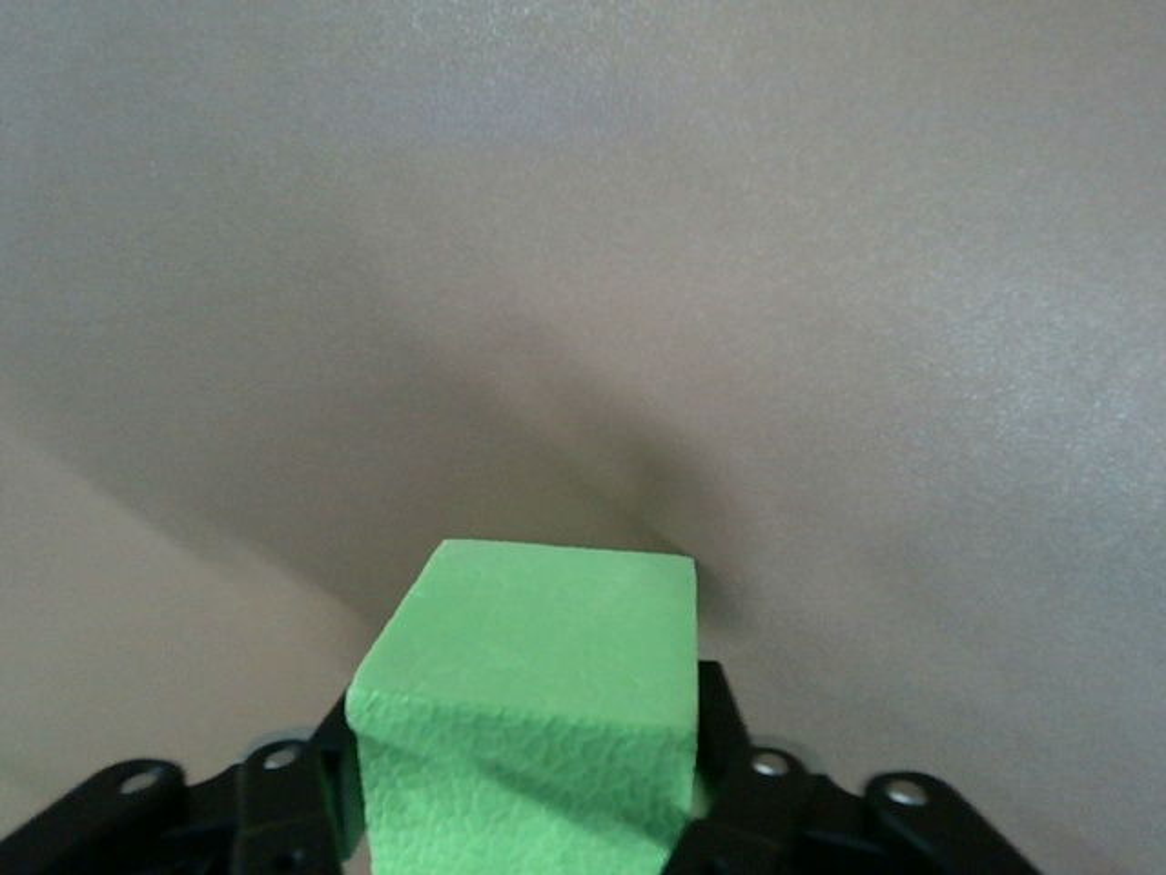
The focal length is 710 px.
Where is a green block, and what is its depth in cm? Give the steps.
Position in the image: (520, 710)
Edges: (347, 708), (695, 708)
Apparent size = 695 - 347 = 348 px
Physical size ≈ 5.7 cm
Distance = focal length · physical size / apparent size = 710 · 5.7 / 348 = 11.6 cm
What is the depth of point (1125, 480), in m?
0.142
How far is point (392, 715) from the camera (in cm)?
11.4
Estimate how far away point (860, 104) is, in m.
0.128
